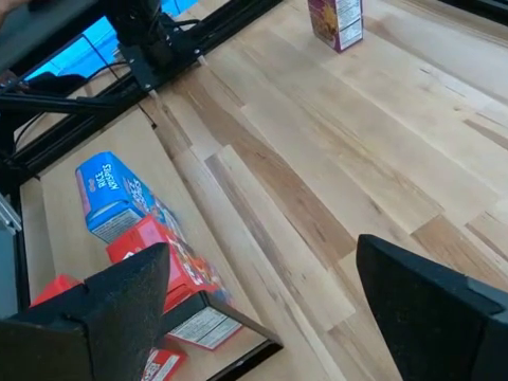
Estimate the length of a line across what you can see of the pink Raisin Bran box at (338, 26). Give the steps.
True size ≈ 7.7 cm
Endpoints: (312, 26), (362, 26)
Apparent size = 362 − 312 = 50 px
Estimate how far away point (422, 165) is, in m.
0.375
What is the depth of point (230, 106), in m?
0.540
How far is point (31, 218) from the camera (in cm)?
57.9
